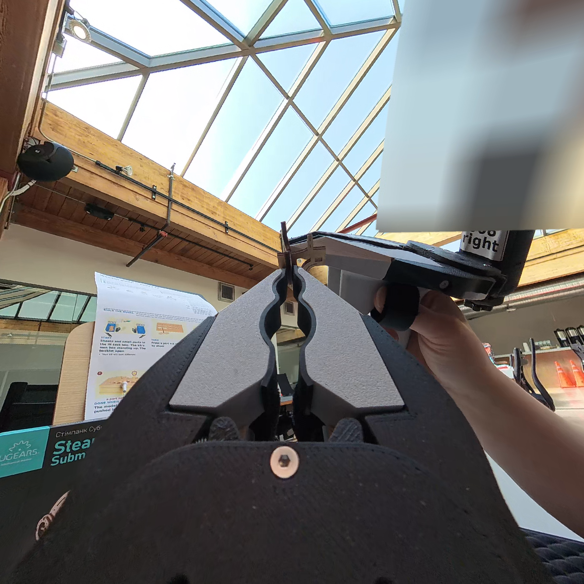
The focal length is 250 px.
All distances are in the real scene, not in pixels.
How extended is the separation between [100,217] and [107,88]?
1.520m

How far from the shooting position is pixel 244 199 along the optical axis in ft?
15.501

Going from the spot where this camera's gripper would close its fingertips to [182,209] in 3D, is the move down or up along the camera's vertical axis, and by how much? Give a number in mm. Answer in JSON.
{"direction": "up", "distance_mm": 1193}

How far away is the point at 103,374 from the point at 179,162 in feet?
13.618

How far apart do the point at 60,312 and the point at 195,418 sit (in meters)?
4.590

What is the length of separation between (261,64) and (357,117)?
215.1 centimetres

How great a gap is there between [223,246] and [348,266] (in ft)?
13.704

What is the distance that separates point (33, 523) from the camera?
251 millimetres

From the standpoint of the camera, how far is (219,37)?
3.015 m

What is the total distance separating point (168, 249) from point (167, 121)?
2.028 metres

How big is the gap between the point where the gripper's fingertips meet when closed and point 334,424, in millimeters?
98

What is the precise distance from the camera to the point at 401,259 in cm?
15.0

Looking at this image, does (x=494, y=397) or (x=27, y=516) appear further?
(x=27, y=516)

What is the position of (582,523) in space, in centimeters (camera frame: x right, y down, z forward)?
(21.6, 17.2, 18.2)

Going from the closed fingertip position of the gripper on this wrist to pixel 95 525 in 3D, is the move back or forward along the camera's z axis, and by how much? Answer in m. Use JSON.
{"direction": "back", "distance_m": 0.110}

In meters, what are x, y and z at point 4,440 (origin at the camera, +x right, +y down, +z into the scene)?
(-0.298, 0.154, 0.254)

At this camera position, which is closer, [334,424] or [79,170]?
[334,424]

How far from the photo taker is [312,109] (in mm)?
4239

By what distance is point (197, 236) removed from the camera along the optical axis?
3.753 meters

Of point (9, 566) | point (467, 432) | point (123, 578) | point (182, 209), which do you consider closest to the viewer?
point (123, 578)

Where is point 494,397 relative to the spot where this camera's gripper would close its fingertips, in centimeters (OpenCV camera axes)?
(15.6, 9.6, 3.6)

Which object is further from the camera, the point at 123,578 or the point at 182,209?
the point at 182,209

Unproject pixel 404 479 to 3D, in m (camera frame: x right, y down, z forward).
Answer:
(0.022, 0.036, 0.048)

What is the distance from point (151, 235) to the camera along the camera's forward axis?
4.054 meters

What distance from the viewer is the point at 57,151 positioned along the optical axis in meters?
2.175

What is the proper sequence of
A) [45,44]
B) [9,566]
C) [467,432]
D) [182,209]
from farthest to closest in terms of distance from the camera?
[182,209]
[45,44]
[9,566]
[467,432]

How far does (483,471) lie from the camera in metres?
0.052
